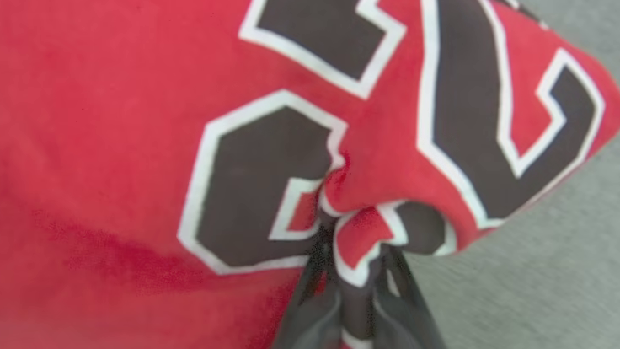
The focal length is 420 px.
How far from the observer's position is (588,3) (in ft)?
0.47

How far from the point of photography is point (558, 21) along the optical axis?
14.0cm

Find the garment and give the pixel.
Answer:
[66, 130]

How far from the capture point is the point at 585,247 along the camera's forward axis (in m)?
0.15

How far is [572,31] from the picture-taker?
0.14 m

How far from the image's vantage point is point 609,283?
0.15m

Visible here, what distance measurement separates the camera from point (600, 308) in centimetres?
15.6
